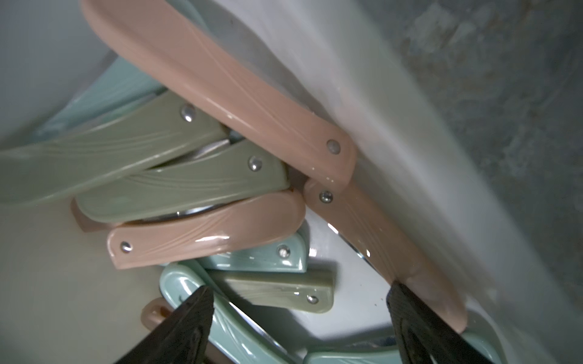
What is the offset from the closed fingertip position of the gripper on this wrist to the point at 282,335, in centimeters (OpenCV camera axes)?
(-0.9, 4.0, 3.2)

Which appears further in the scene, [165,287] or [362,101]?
[165,287]

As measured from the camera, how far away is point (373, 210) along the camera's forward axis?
88 millimetres

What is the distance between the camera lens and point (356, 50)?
0.263ft

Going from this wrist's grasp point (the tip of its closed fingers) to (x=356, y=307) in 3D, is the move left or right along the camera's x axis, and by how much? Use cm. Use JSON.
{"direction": "right", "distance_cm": 3.4}

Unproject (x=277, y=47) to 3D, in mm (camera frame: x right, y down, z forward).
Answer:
(-8, -50, 82)

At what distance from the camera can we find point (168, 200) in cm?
8.8

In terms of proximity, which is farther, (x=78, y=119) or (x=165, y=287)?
(x=165, y=287)

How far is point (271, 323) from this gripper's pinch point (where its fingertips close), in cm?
4.5

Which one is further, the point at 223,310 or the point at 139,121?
the point at 223,310

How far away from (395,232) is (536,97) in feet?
0.23

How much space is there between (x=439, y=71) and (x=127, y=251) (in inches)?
6.14

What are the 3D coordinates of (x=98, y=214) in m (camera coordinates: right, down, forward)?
(-0.091, 0.015, 0.094)

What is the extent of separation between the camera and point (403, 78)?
81 millimetres

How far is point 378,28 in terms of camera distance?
3.04 inches

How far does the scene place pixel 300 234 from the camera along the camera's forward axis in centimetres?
10.1

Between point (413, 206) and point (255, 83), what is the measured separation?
85 millimetres

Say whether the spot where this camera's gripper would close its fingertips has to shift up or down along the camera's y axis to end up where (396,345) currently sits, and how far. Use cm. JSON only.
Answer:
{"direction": "down", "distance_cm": 3.2}

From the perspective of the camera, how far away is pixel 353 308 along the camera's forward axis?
0.12 m

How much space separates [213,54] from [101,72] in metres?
0.05

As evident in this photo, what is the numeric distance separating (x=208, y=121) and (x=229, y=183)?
2.4 centimetres

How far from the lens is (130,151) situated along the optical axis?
0.08 m

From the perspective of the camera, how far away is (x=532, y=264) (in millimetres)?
97

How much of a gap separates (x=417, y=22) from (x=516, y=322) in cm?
14.7

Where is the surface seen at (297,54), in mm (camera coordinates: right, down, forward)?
(1, -47, 82)
